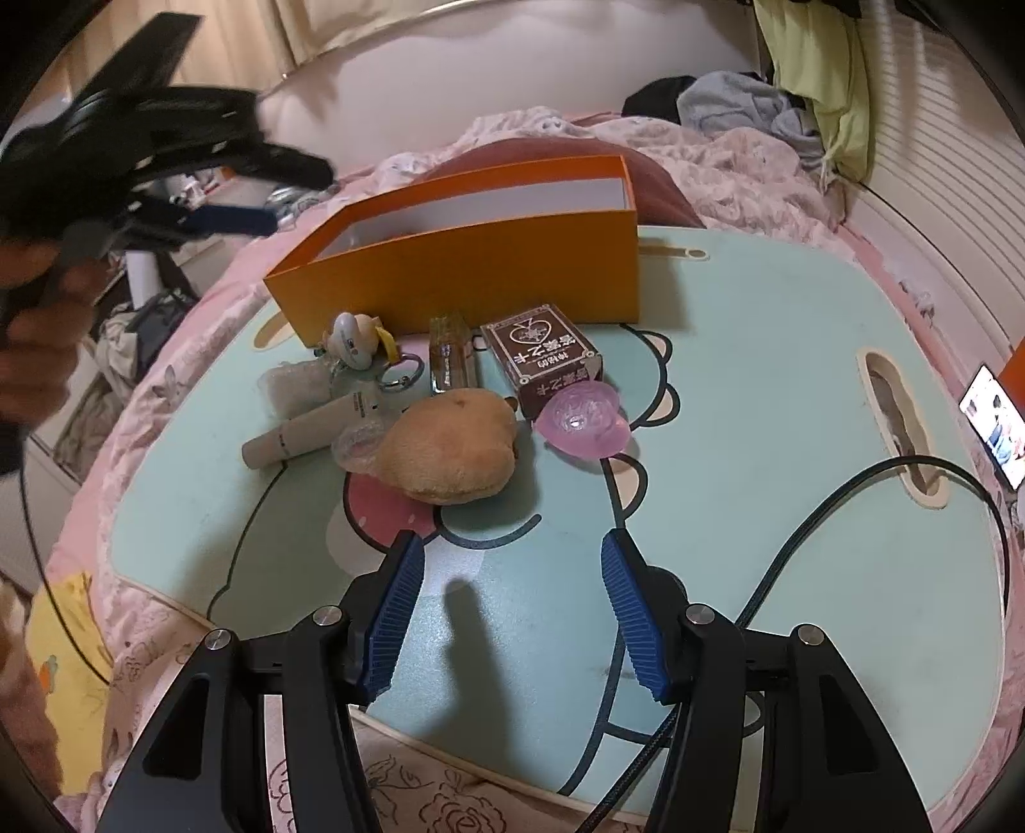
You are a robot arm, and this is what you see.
Jaw opening for the pink translucent heart at pixel 582,420?
a: 3.1 cm
b: 0.4 cm
c: 0.8 cm
d: 1.6 cm
a
What is the true 3D distance from the tan plush at pixel 446,452 to the white tube at pixel 311,432?
a: 6.4 cm
b: 9.7 cm
c: 4.1 cm
d: 14.9 cm
b
Depth estimate for the tan plush at pixel 446,452, please.
a: 27.7 cm
b: 13.2 cm
b
camera to the brown printed box at pixel 542,354 distance pls
a: 16.8 cm
b: 8.0 cm
a
How far from the camera would you say the white tube at pixel 311,432 is?
a: 97.1 cm
b: 55.9 cm
c: 32.2 cm
d: 18.5 cm
d
